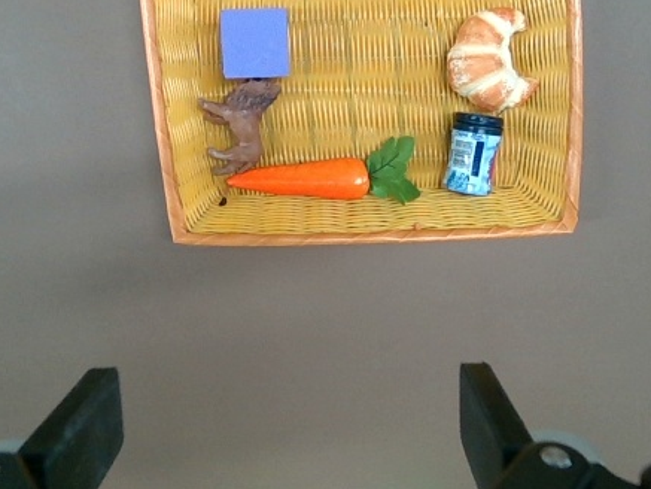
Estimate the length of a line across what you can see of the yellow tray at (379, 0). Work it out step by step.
Actual size ≈ 39.6 cm
Opposite edges: (152, 93), (581, 79)
Apparent size = √((581 − 152)² + (93 − 79)²) = 429 px
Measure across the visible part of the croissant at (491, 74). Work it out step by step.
Actual size ≈ 9.8 cm
Opposite edges: (479, 13), (499, 112)
Apparent size = √((499 − 479)² + (112 − 13)²) = 101 px
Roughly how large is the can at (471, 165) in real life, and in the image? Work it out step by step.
Actual size ≈ 8.0 cm
Opposite edges: (466, 194), (480, 115)
Apparent size = √((480 − 466)² + (194 − 115)²) = 80 px
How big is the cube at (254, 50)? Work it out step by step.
Actual size ≈ 6.0 cm
Opposite edges: (253, 9), (256, 76)
Apparent size = √((256 − 253)² + (76 − 9)²) = 67 px
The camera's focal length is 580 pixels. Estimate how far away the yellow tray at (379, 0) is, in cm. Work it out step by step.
Distance from the camera = focal length × actual size / apparent size = 580 × 39.6 / 429 = 53.5 cm
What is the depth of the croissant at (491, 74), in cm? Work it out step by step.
Distance from the camera = focal length × actual size / apparent size = 580 × 9.8 / 101 = 56.3 cm
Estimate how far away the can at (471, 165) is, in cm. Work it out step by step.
Distance from the camera = focal length × actual size / apparent size = 580 × 8.0 / 80 = 58.0 cm
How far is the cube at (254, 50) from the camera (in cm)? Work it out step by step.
Distance from the camera = focal length × actual size / apparent size = 580 × 6.0 / 67 = 51.9 cm
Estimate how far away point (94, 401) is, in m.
0.13
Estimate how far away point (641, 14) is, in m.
0.58
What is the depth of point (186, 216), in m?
0.56
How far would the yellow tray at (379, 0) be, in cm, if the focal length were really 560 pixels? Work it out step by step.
Distance from the camera = focal length × actual size / apparent size = 560 × 39.6 / 429 = 51.7 cm
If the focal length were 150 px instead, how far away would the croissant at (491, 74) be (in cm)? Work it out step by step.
Distance from the camera = focal length × actual size / apparent size = 150 × 9.8 / 101 = 14.6 cm
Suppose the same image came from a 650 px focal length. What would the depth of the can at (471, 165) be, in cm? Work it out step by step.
Distance from the camera = focal length × actual size / apparent size = 650 × 8.0 / 80 = 65.0 cm
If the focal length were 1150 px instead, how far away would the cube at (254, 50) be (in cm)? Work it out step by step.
Distance from the camera = focal length × actual size / apparent size = 1150 × 6.0 / 67 = 103.0 cm
